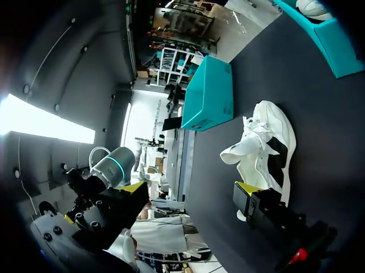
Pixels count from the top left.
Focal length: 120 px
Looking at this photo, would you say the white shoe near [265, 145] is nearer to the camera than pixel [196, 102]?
Yes
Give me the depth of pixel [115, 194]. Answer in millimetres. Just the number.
69
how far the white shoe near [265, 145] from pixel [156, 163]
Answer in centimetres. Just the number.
422.9
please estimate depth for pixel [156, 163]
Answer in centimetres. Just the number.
410.5
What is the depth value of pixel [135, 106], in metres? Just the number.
4.366
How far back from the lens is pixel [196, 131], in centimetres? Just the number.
89.4
